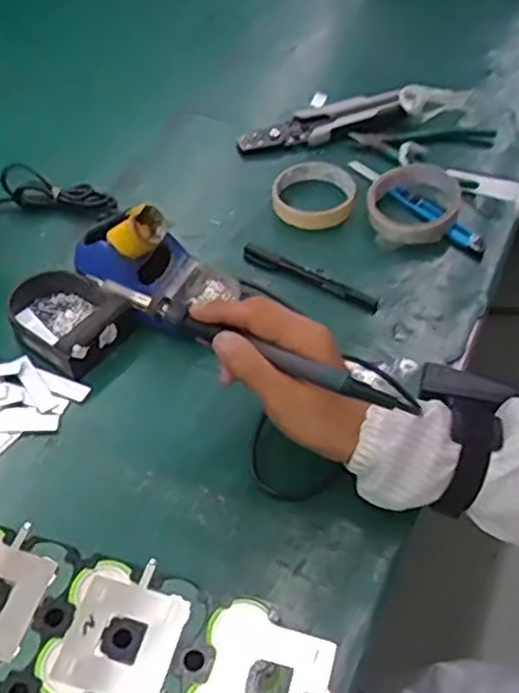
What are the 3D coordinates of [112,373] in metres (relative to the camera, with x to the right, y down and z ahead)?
(-0.120, 0.022, 0.583)

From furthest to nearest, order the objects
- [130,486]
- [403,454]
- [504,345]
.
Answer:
[504,345]
[130,486]
[403,454]

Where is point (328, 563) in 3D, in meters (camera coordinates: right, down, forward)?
(0.047, 0.148, 0.486)

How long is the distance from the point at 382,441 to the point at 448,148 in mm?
420

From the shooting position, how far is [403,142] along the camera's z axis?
76.5 cm

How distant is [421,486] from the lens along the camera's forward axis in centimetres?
48.0

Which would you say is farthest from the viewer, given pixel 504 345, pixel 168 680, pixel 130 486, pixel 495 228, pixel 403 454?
pixel 504 345

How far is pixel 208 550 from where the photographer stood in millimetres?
496

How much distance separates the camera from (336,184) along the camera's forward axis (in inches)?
28.93

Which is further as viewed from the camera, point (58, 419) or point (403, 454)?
point (58, 419)

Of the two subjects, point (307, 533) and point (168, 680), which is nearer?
point (168, 680)

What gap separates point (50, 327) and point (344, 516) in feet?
0.974

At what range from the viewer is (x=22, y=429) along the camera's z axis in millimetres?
556

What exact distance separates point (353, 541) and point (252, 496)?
0.077 m

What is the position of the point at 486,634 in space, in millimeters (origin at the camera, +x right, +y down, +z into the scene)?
(377, 478, 1193)

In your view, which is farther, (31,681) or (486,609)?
(486,609)

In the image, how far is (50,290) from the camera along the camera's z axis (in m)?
0.643

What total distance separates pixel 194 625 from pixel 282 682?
1.85 inches

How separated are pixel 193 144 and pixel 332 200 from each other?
16.5cm

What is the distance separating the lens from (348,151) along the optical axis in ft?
2.474

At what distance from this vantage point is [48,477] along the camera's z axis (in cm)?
53.0

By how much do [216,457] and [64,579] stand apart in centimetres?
20.3

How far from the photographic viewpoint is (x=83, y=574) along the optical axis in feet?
1.119
